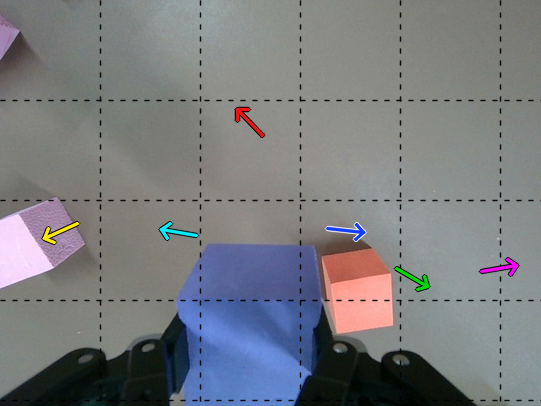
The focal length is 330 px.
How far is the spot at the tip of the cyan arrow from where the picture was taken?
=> 0.365 meters
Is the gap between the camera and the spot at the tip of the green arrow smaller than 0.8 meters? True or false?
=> true
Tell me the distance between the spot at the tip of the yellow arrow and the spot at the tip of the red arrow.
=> 0.225 meters
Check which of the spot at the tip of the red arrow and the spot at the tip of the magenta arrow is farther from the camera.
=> the spot at the tip of the magenta arrow
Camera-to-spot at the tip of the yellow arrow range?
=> 0.314 meters
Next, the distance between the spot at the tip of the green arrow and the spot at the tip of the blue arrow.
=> 0.109 meters
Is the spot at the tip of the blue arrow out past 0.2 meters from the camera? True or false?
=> true
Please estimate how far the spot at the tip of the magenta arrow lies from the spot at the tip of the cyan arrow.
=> 0.418 meters
